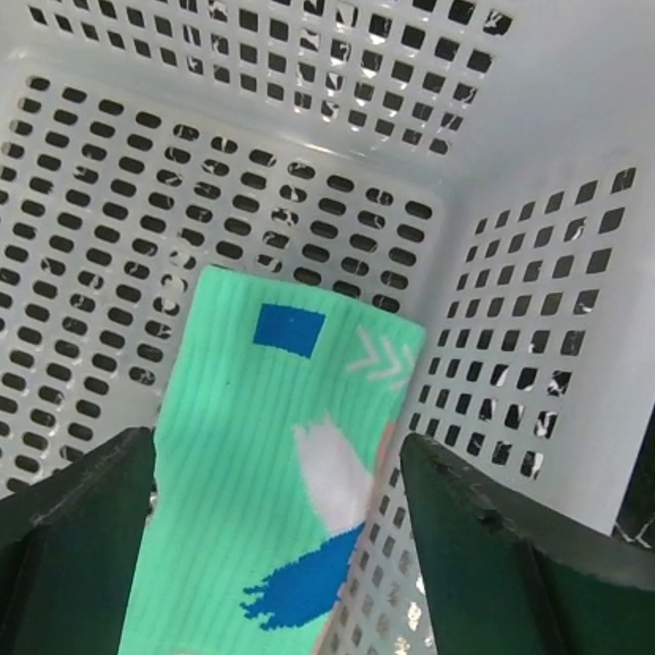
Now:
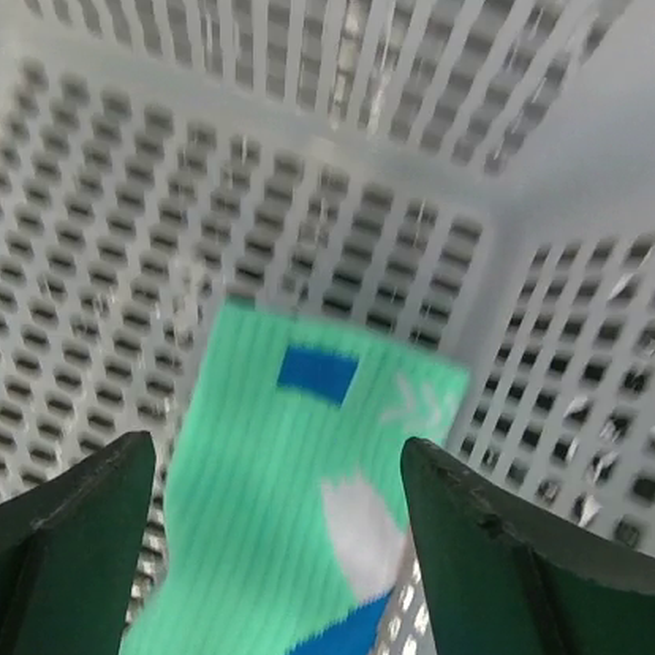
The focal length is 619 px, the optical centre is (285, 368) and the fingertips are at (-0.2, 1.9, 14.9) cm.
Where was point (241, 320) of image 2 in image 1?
[219, 283]
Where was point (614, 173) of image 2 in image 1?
[532, 149]
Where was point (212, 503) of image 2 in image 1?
[196, 448]
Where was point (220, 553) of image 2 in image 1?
[203, 492]
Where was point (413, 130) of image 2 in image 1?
[368, 120]
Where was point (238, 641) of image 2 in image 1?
[220, 570]
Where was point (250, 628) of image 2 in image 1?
[231, 558]
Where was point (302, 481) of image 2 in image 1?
[278, 426]
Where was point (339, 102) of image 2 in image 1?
[303, 96]
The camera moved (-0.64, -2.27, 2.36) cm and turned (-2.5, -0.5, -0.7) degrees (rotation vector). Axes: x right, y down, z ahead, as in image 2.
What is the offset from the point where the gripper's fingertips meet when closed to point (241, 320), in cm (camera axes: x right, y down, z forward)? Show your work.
Same point in image 1: (219, 283)
Lens distortion: small
Without the rotation = (219, 283) rotated by (2.5, 0.5, 0.7) degrees = (225, 255)
Parallax in y = 255 − 320 = -65 px
Pixels from centre = 255 − 368 = -113 px
Depth = (focal length × move down − pixels from centre × move ahead) / parallax = (619 × (-2.27) − (-113) × 2.36) / (-65) = (-1405.13 − (-266.68)) / (-65) = -1138.45 / (-65) = 17.5 cm
Right of the camera = (x − centre x) × depth / focal length = (241 − 285) × 17.5 / 619 = -1.2 cm
Down from the camera = (y − centre y) × depth / focal length = (320 − 368) × 17.5 / 619 = -1.4 cm
Offset = (right, down, depth) − fingertips = (-1.2, -1.4, 17.5) − (-0.2, 1.9, 14.9) = (-1.0, -3.3, 2.6) cm
Between the fingers? no
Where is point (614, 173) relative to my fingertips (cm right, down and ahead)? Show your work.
Same point in image 1: (532, 149)
Lens distortion: small
Without the rotation = (532, 149) rotated by (2.5, 0.5, 0.7) degrees = (545, 120)
Parallax in x = 545 − 614 = -69 px
Pixels from centre = 545 − 285 = 260 px
Depth = (focal length × move right − pixels from centre × move ahead) / parallax = (619 × (-0.64) − 260 × 2.36) / (-69) = (-396.16 − 613.6) / (-69) = -1009.76 / (-69) = 14.6 cm
Right of the camera ≈ 7.9 cm
Down from the camera ≈ -4.7 cm
Offset = (right, down, depth) − fingertips = (7.9, -4.7, 14.6) − (-0.2, 1.9, 14.9) = (8.1, -6.6, -0.3) cm
Between the fingers? no
